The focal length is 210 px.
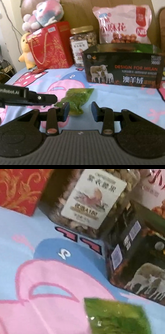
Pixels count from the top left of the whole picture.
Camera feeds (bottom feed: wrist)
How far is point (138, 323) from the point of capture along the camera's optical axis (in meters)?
0.198

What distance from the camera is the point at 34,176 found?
0.264 m

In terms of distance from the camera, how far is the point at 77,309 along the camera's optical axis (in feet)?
0.623

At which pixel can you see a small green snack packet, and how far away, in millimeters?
(118, 326), 184 millimeters

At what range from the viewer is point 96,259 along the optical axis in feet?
0.917

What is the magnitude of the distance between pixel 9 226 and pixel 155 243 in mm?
178

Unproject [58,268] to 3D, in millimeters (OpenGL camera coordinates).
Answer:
(-26, -18, -226)

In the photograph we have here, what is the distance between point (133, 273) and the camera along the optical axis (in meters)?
0.236

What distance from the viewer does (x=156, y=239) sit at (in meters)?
0.214

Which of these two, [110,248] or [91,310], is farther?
[110,248]

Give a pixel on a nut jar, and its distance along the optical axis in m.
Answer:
[95,191], 0.281 m

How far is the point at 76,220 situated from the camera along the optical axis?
308 millimetres

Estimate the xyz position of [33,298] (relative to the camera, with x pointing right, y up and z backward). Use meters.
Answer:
(-0.044, -0.040, -0.176)

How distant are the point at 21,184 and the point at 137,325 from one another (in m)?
0.234

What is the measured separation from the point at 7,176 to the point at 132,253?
198 millimetres

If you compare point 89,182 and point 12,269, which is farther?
point 89,182

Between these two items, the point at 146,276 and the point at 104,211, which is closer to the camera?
the point at 146,276

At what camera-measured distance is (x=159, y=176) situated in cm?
32.2

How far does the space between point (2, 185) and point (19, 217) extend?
55mm
